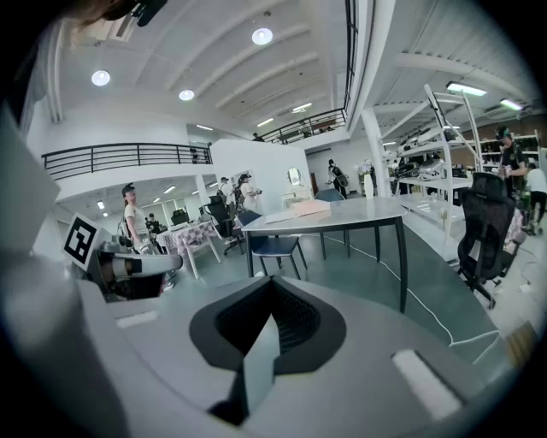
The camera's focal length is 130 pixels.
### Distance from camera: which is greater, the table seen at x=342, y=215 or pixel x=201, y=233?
pixel x=201, y=233

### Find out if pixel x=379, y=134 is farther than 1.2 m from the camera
yes

